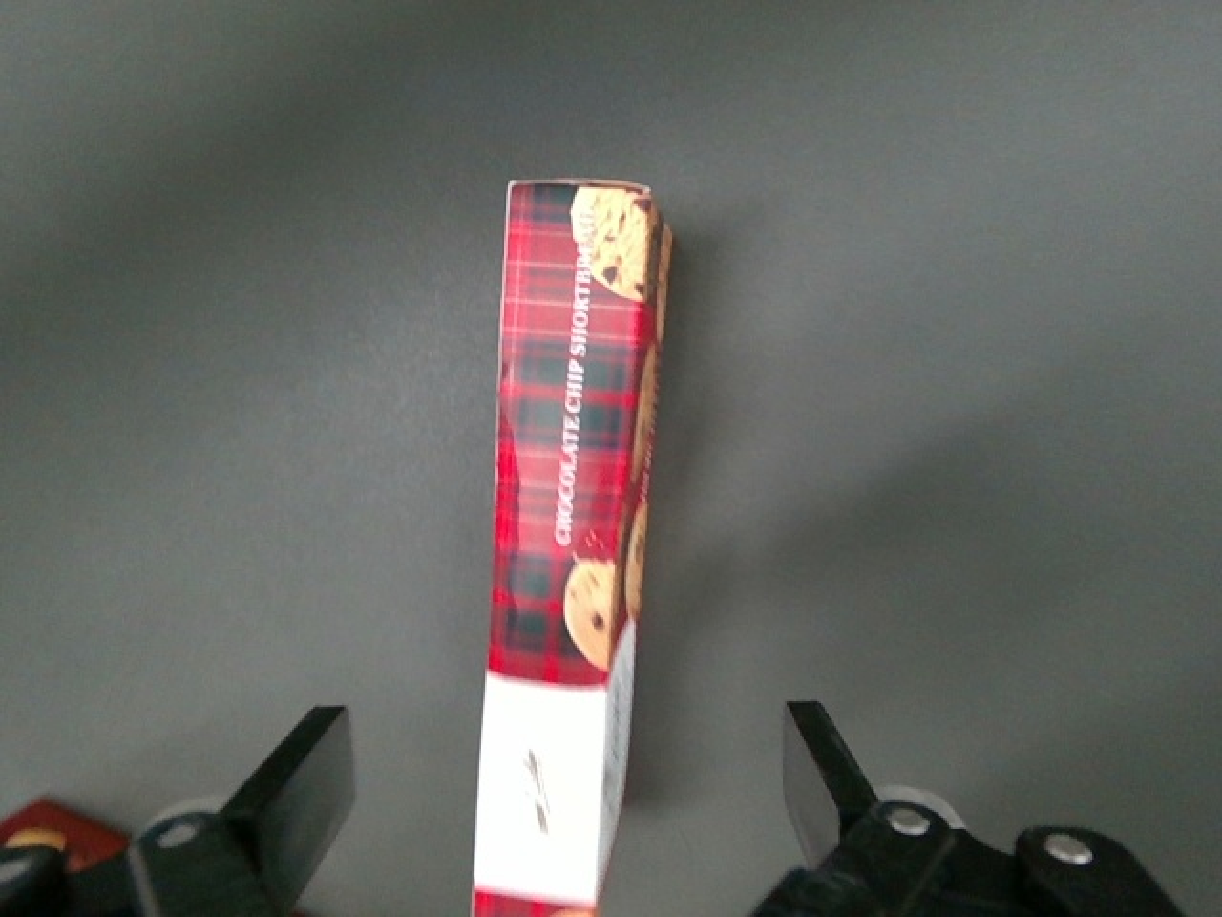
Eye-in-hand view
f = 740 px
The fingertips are 142 mm off the table.
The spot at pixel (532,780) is 87 mm above the table.
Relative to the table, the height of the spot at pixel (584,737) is 87 mm.
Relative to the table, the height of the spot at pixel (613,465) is 85 mm.
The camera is 295 mm above the table.
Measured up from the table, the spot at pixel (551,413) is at 87 mm.
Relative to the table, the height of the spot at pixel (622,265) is 84 mm.
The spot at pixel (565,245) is 85 mm above the table.
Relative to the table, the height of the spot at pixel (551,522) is 87 mm.
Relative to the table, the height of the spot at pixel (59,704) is 0 mm.
